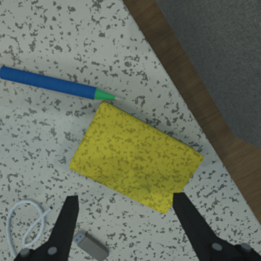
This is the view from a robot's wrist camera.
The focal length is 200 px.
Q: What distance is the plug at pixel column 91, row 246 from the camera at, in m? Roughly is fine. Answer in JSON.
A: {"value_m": 0.23}
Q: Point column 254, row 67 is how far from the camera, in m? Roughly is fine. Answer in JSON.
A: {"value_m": 0.66}
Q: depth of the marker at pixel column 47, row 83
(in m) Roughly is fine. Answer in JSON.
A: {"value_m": 0.18}
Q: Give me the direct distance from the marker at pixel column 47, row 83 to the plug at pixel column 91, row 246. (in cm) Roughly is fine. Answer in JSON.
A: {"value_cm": 19}
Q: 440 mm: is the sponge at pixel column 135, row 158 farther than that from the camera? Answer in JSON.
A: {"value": false}
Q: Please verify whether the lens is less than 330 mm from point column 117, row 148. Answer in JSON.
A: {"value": true}
